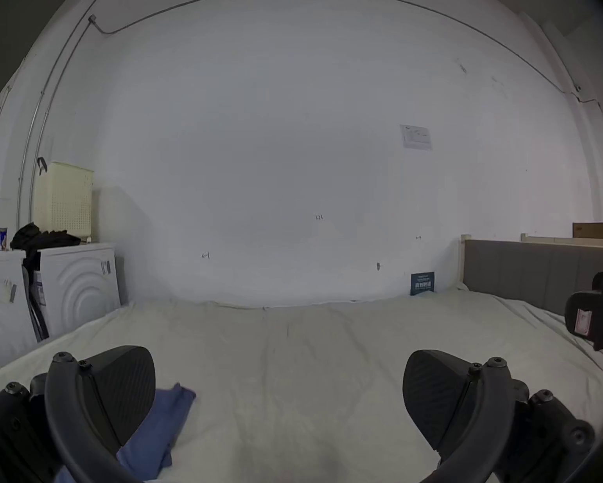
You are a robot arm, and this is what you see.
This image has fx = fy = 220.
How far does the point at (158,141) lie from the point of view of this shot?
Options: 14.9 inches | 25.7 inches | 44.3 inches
44.3 inches

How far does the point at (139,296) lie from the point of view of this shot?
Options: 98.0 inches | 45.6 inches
45.6 inches

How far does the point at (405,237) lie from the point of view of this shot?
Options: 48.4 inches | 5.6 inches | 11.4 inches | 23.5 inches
48.4 inches

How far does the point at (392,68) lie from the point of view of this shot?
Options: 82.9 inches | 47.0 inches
47.0 inches

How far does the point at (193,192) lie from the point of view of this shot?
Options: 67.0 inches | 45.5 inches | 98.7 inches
45.5 inches

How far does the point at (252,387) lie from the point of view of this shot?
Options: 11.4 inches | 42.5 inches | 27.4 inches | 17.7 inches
17.7 inches

